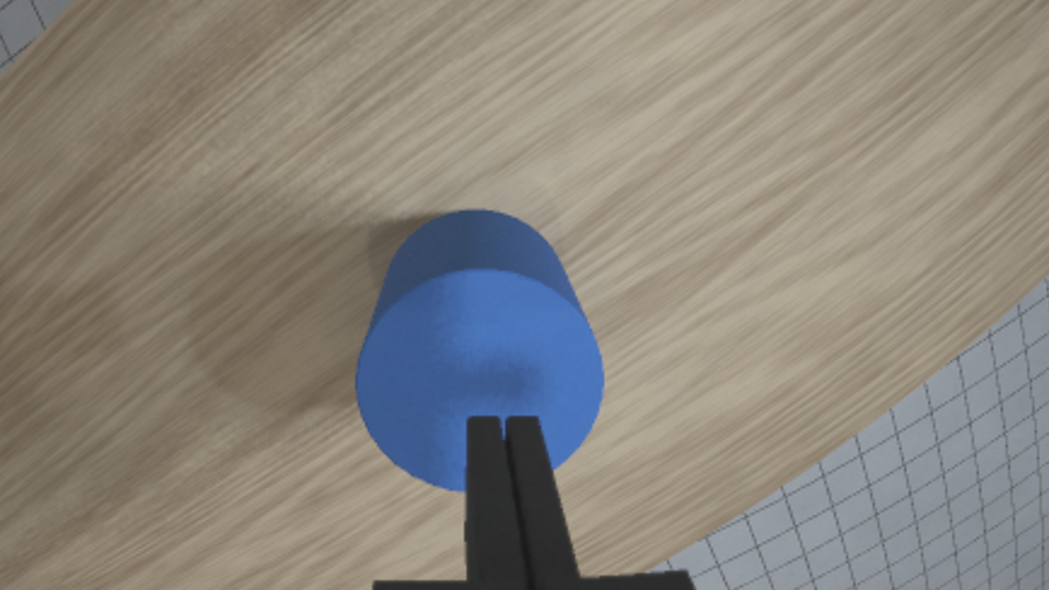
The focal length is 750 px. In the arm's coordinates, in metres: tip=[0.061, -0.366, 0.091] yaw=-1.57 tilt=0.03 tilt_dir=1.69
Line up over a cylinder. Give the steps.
Cylinder: pixel (474, 346)
Spot straight below the gripper: (488, 343)
Error right in the image: about -0.003 m
Error up in the image: about -0.001 m
Image right, in the arm's axes = (cos(yaw), sin(yaw)) = (cos(-1.57), sin(-1.57)) = (0.001, -1.000)
Image up, in the arm's axes = (-sin(yaw), cos(yaw)) = (1.000, 0.001)
Move = error right * image right + error up * image up = -0.003 * (0.001, -1.000) + (-0.001) * (1.000, 0.001) = (-0.001, 0.003) m
New position = tip + move = (0.061, -0.366) + (-0.001, 0.003) = (0.060, -0.363) m
Distance to move = sqrt((-0.001)^2 + 0.003^2) = 0.003 m
Lined up to begin with (within 0.02 m)? 0.003 < 0.02, so yes
